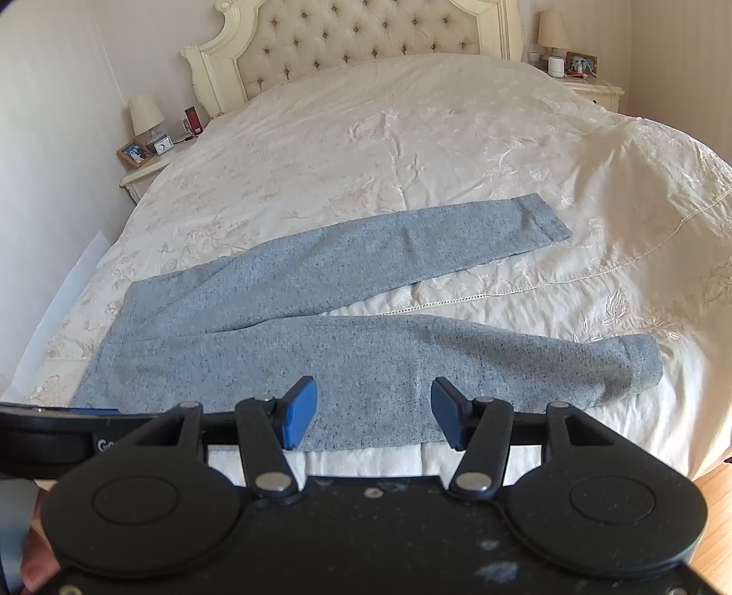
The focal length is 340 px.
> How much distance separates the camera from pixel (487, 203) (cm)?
65.5cm
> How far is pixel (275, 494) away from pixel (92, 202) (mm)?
2168mm
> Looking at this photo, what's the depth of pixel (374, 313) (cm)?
51.9cm
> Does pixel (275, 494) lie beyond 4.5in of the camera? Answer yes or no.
no
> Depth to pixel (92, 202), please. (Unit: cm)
139.3cm
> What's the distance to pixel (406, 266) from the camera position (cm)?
57.3cm
